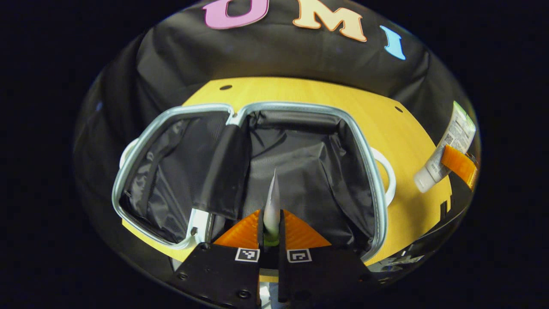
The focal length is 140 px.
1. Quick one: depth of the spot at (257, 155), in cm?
25.1 cm
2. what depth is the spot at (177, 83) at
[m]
0.476 m
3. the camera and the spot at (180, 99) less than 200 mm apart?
no
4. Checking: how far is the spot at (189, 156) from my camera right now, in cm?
22.9 cm
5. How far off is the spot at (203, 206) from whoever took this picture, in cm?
13.5 cm
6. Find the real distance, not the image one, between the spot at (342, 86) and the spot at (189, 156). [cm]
65.0 cm
